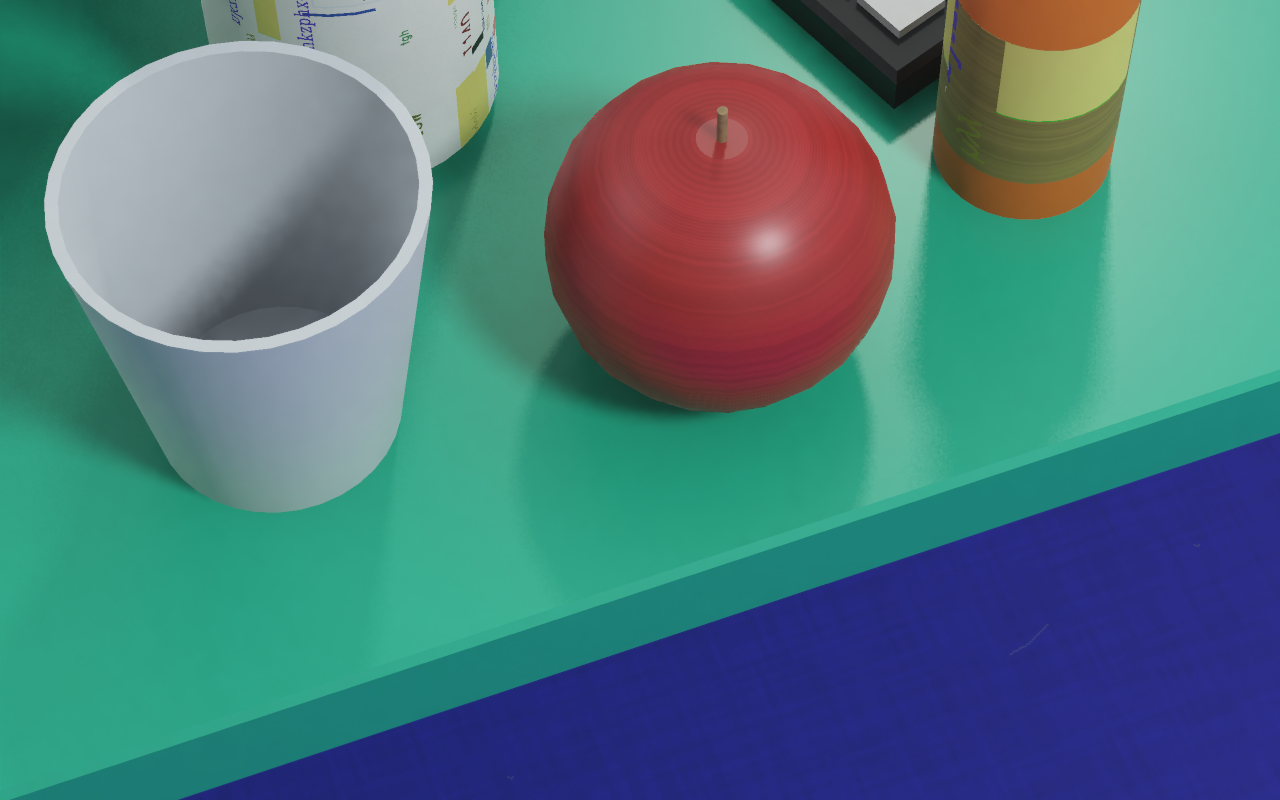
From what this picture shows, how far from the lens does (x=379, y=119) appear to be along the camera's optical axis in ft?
2.39

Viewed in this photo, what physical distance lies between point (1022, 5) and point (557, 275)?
12.4 centimetres

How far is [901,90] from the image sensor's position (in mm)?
825

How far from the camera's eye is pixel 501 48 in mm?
844

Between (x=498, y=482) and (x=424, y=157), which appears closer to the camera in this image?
(x=424, y=157)

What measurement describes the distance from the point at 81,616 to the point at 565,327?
137 millimetres

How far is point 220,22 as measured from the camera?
779mm

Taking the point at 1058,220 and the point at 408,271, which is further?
the point at 1058,220

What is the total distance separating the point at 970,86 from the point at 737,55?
83 mm

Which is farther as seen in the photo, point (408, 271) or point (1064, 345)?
point (1064, 345)

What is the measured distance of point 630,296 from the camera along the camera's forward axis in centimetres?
73.1

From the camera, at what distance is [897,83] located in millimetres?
821

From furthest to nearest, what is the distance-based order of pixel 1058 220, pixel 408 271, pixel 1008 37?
pixel 1058 220 → pixel 1008 37 → pixel 408 271

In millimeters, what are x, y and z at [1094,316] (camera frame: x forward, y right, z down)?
(796, 112, -21)

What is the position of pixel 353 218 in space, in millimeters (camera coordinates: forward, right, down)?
(762, -67, -43)

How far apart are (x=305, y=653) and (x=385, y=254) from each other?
0.311 feet

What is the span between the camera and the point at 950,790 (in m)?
1.44

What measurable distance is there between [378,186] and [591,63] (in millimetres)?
113

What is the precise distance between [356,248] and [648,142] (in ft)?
0.27

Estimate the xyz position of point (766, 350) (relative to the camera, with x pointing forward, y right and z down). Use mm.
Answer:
(734, 29, -11)

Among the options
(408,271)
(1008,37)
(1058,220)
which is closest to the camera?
(408,271)

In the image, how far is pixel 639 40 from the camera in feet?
2.77

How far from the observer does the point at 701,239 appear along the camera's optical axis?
0.72m
